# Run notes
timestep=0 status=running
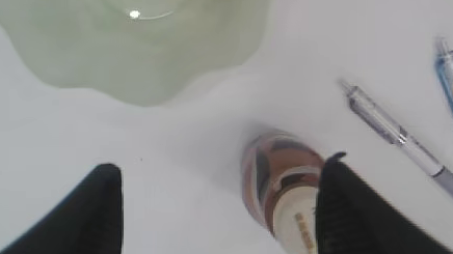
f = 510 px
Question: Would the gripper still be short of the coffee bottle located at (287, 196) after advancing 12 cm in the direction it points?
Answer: No

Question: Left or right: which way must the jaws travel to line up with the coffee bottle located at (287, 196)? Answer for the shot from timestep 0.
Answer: right

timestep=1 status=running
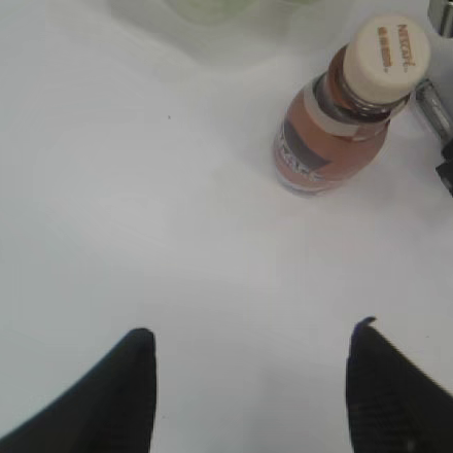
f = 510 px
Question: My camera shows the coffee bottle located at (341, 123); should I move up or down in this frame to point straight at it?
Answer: up

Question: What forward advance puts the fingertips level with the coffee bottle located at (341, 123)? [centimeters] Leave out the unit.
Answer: 14.1

